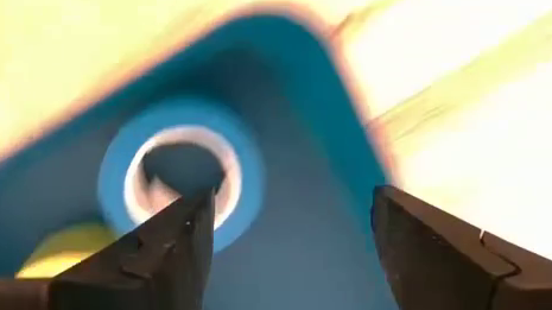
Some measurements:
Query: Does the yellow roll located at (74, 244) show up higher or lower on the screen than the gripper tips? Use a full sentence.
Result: The yellow roll located at (74, 244) is lower in the image.
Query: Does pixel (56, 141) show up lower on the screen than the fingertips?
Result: No.
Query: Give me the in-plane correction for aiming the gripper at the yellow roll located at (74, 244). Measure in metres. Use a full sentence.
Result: Along its own axes, the gripper should go toward the yellow roll located at (74, 244) by 0.087 m left and 0.047 m down.
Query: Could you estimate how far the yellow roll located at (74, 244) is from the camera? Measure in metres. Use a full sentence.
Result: The yellow roll located at (74, 244) has a depth from the camera of 0.163 m.
